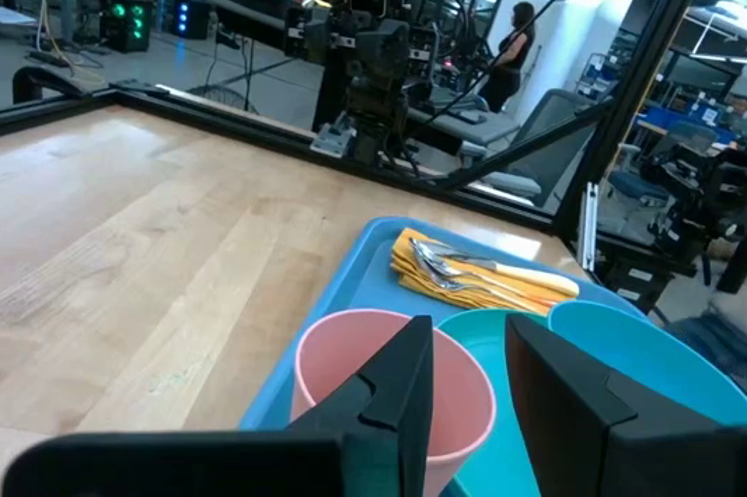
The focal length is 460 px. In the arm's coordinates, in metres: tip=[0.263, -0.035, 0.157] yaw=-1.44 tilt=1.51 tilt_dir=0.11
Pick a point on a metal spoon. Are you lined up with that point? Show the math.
Metal spoon: pixel (444, 270)
Where the gripper would land if lowered vertically: below the picture
Gap right in the picture ≈ 0.064 m
Gap up in the picture ≈ 0.342 m
Picture right, in the arm's axes = (cos(yaw), sin(yaw)) = (cos(-1.44), sin(-1.44)) = (0.130, -0.991)
Picture up, in the arm's axes = (-sin(yaw), cos(yaw)) = (0.991, 0.130)
Move = gap right * picture right + gap up * picture up = 0.064 * (0.130, -0.991) + 0.342 * (0.991, 0.130) = (0.347, -0.019) m
Goal = tip + move = (0.263, -0.035) + (0.347, -0.019) = (0.610, -0.054) m
Length of the move = sqrt(0.347^2 + (-0.019)^2) = 0.348 m
Lined up (within 0.02 m)? 0.348 >= 0.02, so no
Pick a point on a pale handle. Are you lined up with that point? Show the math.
Pale handle: pixel (551, 280)
Where the gripper would land if lowered vertically: below the picture
Gap right in the picture ≈ 0.189 m
Gap up in the picture ≈ 0.369 m
Picture right, in the arm's axes = (cos(yaw), sin(yaw)) = (cos(-1.44), sin(-1.44)) = (0.130, -0.991)
Picture up, in the arm's axes = (-sin(yaw), cos(yaw)) = (0.991, 0.130)
Move = gap right * picture right + gap up * picture up = 0.189 * (0.130, -0.991) + 0.369 * (0.991, 0.130) = (0.390, -0.139) m
Goal = tip + move = (0.263, -0.035) + (0.390, -0.139) = (0.653, -0.174) m
Length of the move = sqrt(0.390^2 + (-0.139)^2) = 0.414 m
Lined up (within 0.02 m)? 0.414 >= 0.02, so no
